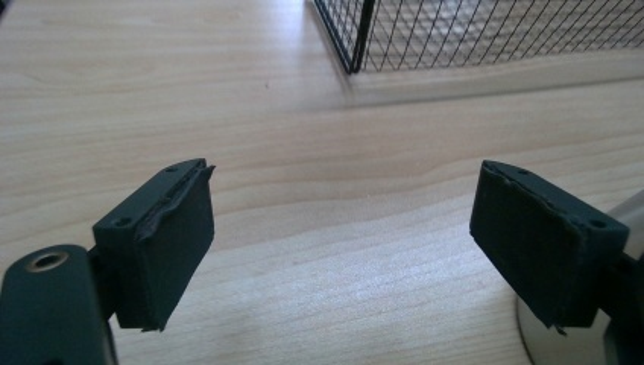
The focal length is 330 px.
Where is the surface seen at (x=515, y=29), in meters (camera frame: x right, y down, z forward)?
(0.165, -0.131, 0.279)

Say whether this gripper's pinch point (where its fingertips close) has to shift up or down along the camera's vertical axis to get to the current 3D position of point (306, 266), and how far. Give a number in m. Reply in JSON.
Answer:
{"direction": "down", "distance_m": 0.036}

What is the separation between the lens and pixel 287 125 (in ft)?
0.658

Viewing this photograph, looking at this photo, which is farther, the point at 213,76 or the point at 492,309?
the point at 213,76

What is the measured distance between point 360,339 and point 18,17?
32.5 cm

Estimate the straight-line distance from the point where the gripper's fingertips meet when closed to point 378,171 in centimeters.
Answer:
7.8

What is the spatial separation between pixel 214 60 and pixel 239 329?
0.594 feet

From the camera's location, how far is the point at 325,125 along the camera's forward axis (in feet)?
0.665

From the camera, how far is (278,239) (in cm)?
15.8

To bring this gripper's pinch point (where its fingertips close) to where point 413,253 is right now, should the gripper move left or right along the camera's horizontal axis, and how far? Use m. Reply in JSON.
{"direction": "right", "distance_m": 0.034}

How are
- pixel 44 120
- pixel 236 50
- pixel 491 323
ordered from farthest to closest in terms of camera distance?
pixel 236 50 → pixel 44 120 → pixel 491 323

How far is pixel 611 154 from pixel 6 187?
34.2 centimetres

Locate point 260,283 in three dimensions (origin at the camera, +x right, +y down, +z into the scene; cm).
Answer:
(-2.7, 4.4, 14.5)

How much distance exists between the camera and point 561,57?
0.869 ft

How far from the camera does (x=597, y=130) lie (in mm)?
218

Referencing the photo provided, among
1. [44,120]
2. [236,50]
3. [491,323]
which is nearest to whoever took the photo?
[491,323]

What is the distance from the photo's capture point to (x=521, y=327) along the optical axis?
138 mm

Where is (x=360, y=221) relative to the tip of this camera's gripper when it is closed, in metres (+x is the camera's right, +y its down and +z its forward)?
(0.010, 0.017, 0.055)

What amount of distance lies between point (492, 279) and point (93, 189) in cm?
20.1

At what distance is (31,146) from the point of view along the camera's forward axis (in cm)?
17.9

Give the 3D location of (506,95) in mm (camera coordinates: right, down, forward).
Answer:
(131, -62, 232)

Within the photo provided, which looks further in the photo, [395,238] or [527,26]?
[527,26]

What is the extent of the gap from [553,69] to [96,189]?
32.2 centimetres

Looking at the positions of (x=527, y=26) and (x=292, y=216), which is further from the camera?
(x=527, y=26)

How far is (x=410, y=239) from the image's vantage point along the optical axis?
0.162 meters

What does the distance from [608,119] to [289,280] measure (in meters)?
0.242

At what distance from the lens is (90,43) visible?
0.234m
